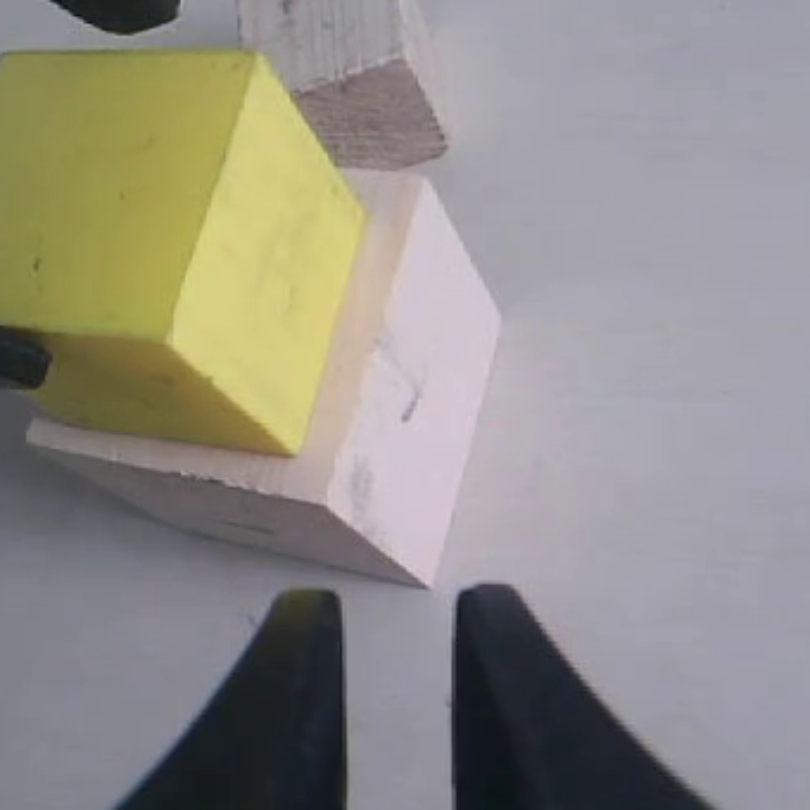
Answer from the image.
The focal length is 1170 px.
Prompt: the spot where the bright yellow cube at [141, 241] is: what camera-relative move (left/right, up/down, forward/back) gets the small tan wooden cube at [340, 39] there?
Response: 3.1 centimeters to the left / 6.9 centimeters down / 12.5 centimeters back.

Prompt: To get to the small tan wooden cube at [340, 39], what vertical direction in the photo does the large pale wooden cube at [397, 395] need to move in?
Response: Up.

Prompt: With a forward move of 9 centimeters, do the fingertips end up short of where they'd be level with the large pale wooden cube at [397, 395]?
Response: Yes.

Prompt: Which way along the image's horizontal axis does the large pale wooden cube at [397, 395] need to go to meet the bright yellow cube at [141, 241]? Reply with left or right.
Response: Left.

